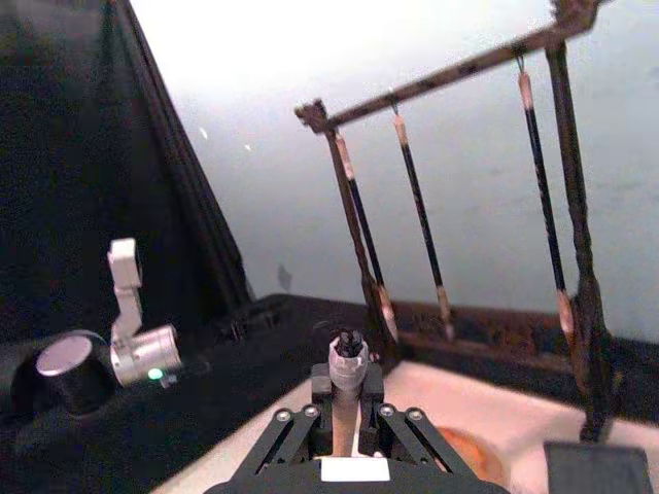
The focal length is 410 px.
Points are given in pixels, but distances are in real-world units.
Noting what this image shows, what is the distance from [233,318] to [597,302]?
32.24 inches

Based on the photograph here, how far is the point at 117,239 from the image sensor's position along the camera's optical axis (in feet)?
3.257

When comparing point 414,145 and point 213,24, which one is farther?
point 213,24

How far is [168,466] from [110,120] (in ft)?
2.748

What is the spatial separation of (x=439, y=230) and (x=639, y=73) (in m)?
0.303

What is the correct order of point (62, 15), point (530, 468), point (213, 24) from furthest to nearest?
point (62, 15), point (213, 24), point (530, 468)

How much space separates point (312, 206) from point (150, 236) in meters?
0.482

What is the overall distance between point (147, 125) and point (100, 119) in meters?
0.113

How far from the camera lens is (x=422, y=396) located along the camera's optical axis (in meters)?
0.485

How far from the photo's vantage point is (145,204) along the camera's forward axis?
104.2cm

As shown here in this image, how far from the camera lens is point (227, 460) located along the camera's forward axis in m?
0.478

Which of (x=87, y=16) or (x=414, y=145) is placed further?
(x=87, y=16)

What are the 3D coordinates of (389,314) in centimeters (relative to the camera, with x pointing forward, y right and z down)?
(50.1, 7.7, 8.3)

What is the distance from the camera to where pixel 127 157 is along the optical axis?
101.7 centimetres

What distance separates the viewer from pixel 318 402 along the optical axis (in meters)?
0.142

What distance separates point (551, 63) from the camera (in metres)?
0.297

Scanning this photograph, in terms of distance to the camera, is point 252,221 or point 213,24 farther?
point 252,221

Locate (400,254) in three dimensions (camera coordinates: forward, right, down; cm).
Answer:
(70.0, 12.6, 1.3)

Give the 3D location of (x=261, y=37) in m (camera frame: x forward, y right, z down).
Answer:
(0.738, -0.121, -0.385)

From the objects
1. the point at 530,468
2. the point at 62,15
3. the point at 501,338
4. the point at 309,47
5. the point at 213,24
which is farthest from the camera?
the point at 62,15

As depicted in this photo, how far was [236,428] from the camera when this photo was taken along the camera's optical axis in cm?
54.0

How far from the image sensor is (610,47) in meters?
0.385

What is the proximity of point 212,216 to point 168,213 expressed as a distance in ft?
0.379
